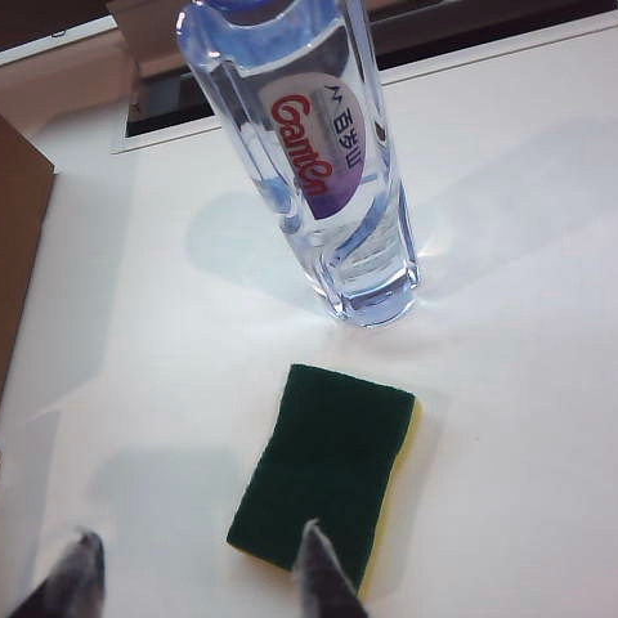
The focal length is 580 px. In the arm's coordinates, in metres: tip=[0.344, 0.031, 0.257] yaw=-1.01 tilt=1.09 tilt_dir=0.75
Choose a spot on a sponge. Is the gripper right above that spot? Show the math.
Sponge: pixel (339, 431)
Going straight down, the gripper lands at: (402, 605)
Error right in the picture ≈ -0.021 m
Error up in the picture ≈ 0.078 m
Picture right, in the arm's axes = (cos(yaw), sin(yaw)) = (cos(-1.01), sin(-1.01)) = (0.532, -0.847)
Picture up, in the arm's axes = (-sin(yaw), cos(yaw)) = (0.847, 0.532)
Move = error right × picture right + error up × picture up = -0.021 × (0.532, -0.847) + 0.078 × (0.847, 0.532) = (0.055, 0.059) m
Goal = tip + move = (0.344, 0.031) + (0.055, 0.059) = (0.399, 0.090) m
Length of the move = √(0.055² + 0.059²) = 0.081 m
Lined up (within 0.02 m)? 0.081 ≥ 0.02, so no
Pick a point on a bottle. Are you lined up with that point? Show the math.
Bottle: pixel (285, 70)
Going straight down, the gripper lands at: (402, 605)
Error right in the picture ≈ 0.005 m, after correcting for the viewing angle (in raw pixels, the point is left of the landing spot)
Error up in the picture ≈ 0.140 m
Picture right, in the arm's axes = (cos(yaw), sin(yaw)) = (cos(-1.01), sin(-1.01)) = (0.532, -0.847)
Picture up, in the arm's axes = (-sin(yaw), cos(yaw)) = (0.847, 0.532)
Move = error right × picture right + error up × picture up = 0.005 × (0.532, -0.847) + 0.140 × (0.847, 0.532) = (0.121, 0.070) m
Goal = tip + move = (0.344, 0.031) + (0.121, 0.070) = (0.465, 0.101) m
Length of the move = √(0.121² + 0.070²) = 0.140 m
Lined up (within 0.02 m)? 0.140 ≥ 0.02, so no
